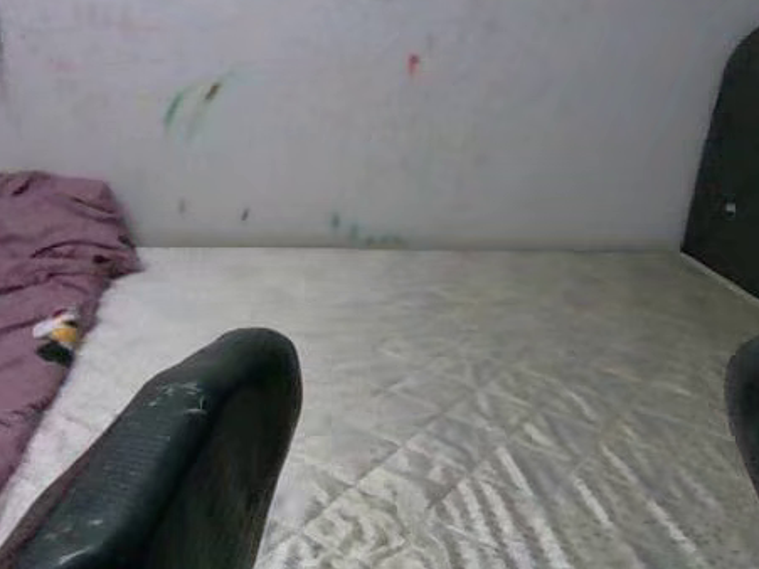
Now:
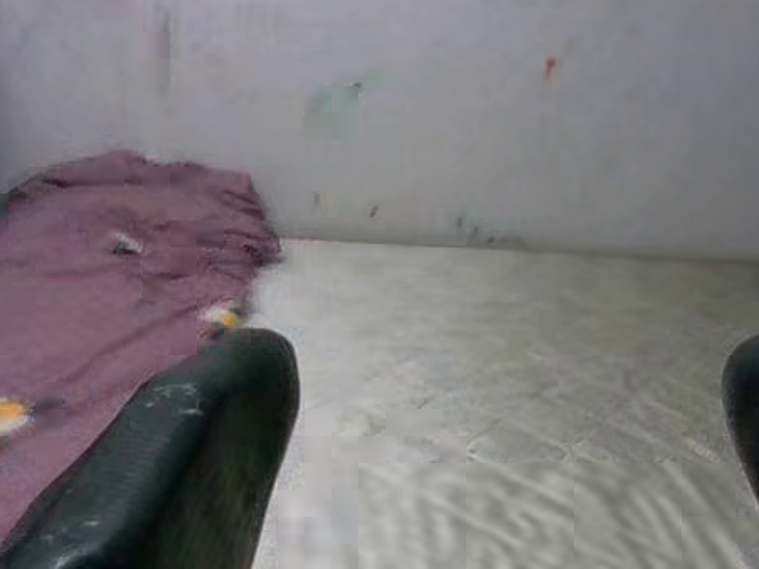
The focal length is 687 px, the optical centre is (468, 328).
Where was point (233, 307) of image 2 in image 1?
[68, 319]
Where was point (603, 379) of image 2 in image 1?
[456, 373]
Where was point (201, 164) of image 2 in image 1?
[50, 172]
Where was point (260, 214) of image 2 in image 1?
[116, 223]
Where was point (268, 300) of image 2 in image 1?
[120, 310]
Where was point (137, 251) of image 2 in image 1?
out of view
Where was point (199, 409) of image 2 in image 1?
on the gripper
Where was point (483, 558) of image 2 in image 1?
[294, 559]
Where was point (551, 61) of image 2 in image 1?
[413, 58]
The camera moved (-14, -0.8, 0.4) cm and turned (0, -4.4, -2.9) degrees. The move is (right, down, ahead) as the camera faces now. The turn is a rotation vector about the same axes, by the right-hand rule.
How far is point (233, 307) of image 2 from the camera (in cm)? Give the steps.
Match in image 1: (68, 319)
Lens distortion: small
Corrected for the turn = (68, 319) rotated by (0, 4.4, 2.9) degrees = (137, 301)
Shift in x = 137 - 233 = -96 px
Pixels from centre = 137 - 468 = -331 px
Depth = (focal length · move right - pixels from centre · move ahead) / shift = (687 · (-14) - (-331) · 0.4) / (-96) = (-9618 - (-132.4)) / (-96) = -9485.6 / (-96) = 98.8 cm
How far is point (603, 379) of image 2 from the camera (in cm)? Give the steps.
Match in image 1: (456, 373)
Lens distortion: small
Corrected for the turn = (456, 373) rotated by (0, 4.4, 2.9) degrees = (507, 374)
Shift in x = 507 - 603 = -96 px
Pixels from centre = 507 - 468 = 39 px
Depth = (focal length · move right - pixels from centre · move ahead) / shift = (687 · (-14) - 39 · 0.4) / (-96) = (-9618 - 15.6) / (-96) = -9633.6 / (-96) = 100.4 cm
